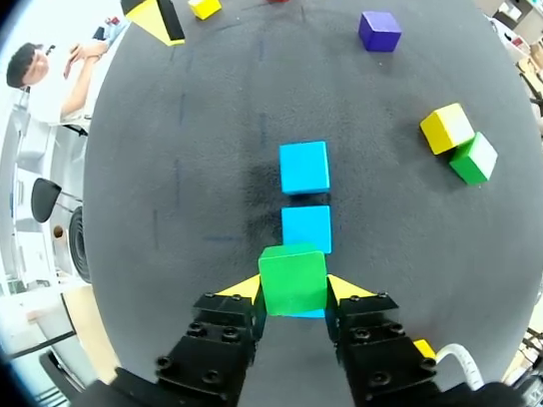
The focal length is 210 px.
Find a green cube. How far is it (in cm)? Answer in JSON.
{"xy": [292, 272], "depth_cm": 9.3}
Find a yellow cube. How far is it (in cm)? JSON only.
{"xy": [446, 128], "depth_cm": 12.0}
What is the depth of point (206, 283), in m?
0.165
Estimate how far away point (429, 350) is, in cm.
11.9
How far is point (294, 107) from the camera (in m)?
0.163
